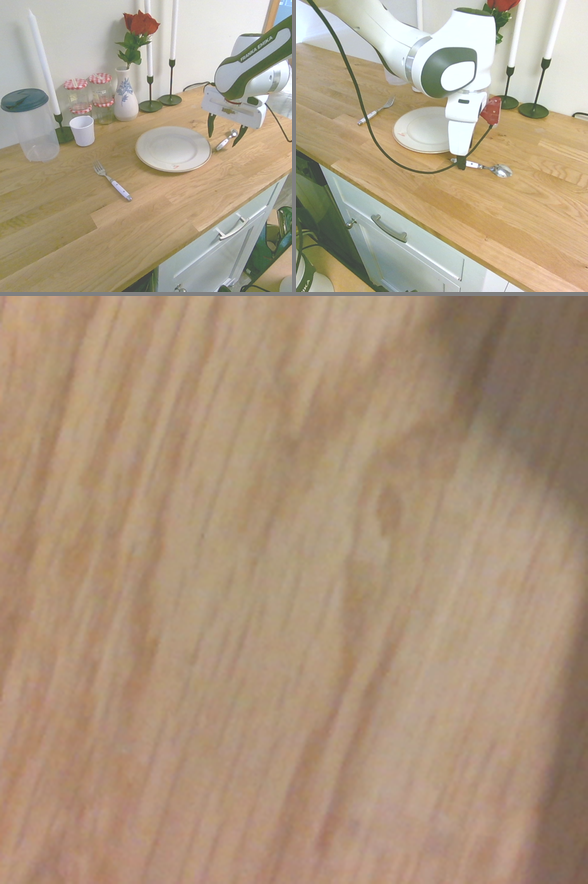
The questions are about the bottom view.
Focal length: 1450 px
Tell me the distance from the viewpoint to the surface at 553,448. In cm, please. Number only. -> 16.2
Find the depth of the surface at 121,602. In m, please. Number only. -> 0.165
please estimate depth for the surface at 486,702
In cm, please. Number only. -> 16.2
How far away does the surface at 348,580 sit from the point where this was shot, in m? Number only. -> 0.164
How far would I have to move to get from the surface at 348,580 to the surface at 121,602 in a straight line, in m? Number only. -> 0.026
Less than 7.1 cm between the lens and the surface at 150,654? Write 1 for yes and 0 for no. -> 0
